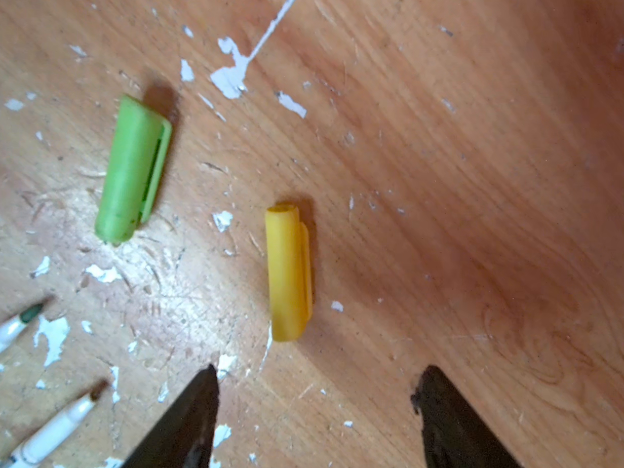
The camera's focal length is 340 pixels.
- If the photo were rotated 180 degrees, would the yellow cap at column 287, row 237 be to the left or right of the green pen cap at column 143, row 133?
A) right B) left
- B) left
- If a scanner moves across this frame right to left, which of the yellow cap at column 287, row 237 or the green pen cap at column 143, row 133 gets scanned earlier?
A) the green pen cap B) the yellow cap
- B) the yellow cap
